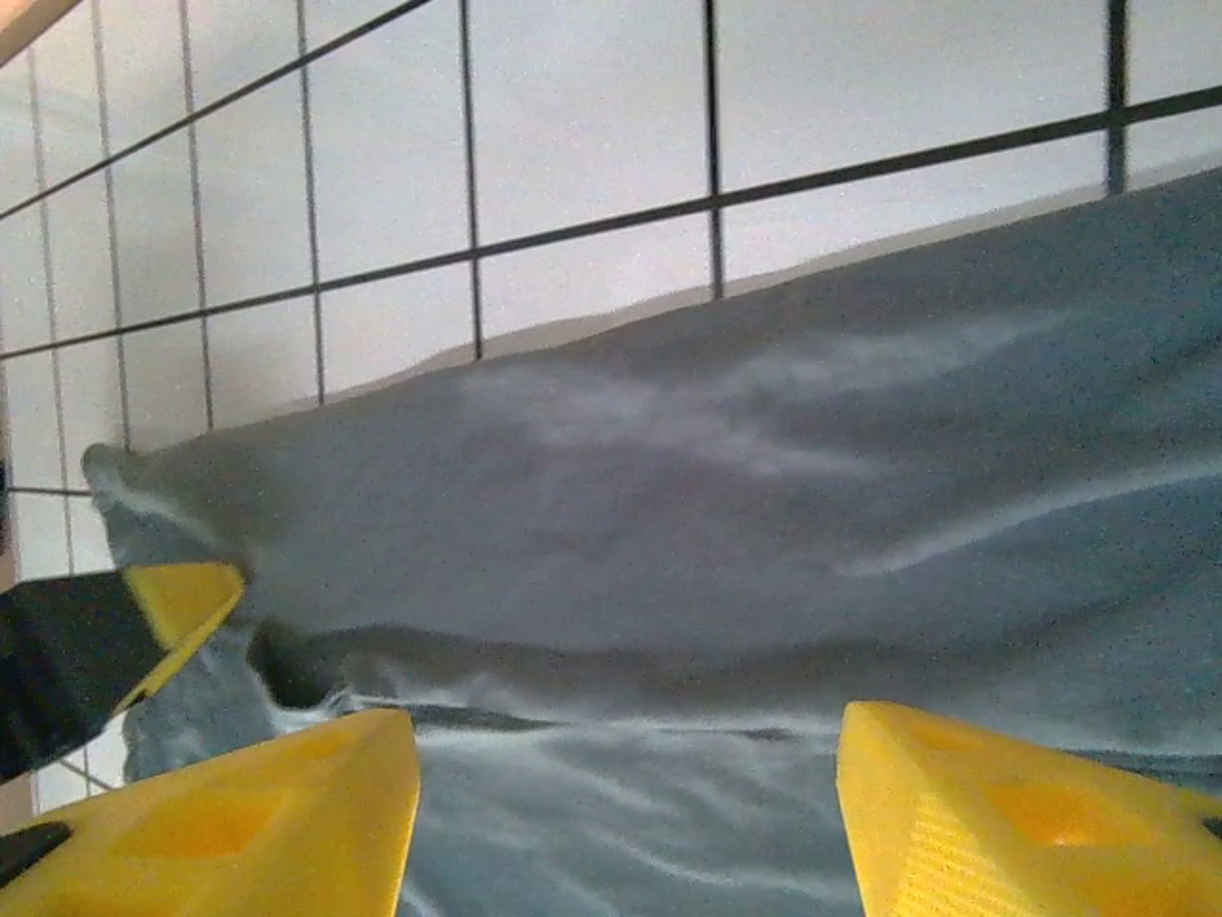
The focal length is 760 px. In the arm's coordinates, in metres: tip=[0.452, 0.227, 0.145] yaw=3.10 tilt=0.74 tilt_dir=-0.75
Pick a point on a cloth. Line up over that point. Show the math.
Cloth: pixel (625, 554)
Going straight down, the gripper lands at: (902, 588)
Error right in the image ≈ -0.087 m
Error up in the image ≈ 0.003 m
Image right, in the arm's axes = (cos(yaw), sin(yaw)) = (cos(3.10), sin(3.10)) = (-0.999, 0.042)
Image up, in the arm's axes = (-sin(yaw), cos(yaw)) = (-0.042, -0.999)
Move = error right * image right + error up * image up = -0.087 * (-0.999, 0.042) + 0.003 * (-0.042, -0.999) = (0.087, -0.007) m
New position = tip + move = (0.452, 0.227) + (0.087, -0.007) = (0.539, 0.220) m
Length of the move = sqrt(0.087^2 + (-0.007)^2) = 0.087 m
Lined up before the move (within 0.02 m)? 0.087 >= 0.02, so no
